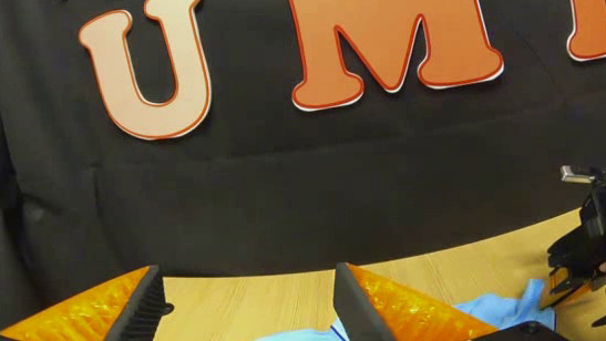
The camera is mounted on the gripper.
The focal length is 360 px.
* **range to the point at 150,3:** 55 centimetres
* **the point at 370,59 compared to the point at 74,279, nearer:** The point at 370,59
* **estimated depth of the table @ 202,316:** 62 centimetres
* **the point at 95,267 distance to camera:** 75 centimetres
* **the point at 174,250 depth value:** 76 centimetres
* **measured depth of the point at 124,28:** 58 centimetres
